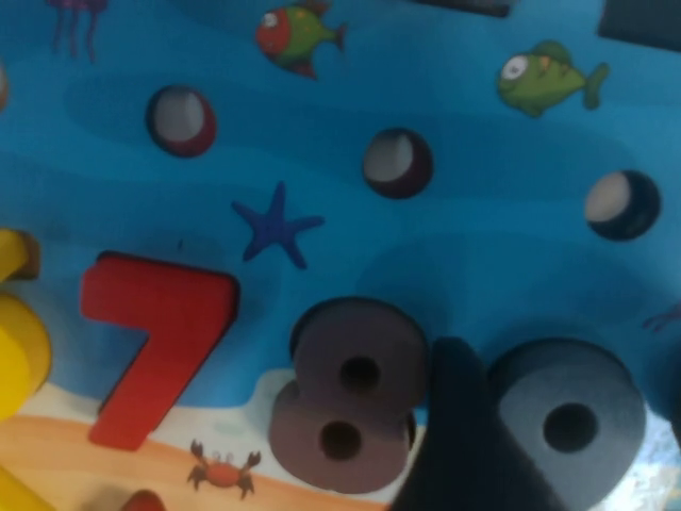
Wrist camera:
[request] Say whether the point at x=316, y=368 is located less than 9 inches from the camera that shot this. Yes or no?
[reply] yes
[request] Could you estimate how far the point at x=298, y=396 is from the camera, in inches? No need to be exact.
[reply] 5
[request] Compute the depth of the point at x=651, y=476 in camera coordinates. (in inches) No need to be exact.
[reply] 5
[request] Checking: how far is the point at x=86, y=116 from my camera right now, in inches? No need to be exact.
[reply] 5
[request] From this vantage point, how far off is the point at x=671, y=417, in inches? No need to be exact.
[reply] 5
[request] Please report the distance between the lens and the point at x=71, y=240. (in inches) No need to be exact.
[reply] 5
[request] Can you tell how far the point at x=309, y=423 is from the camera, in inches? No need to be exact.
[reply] 5
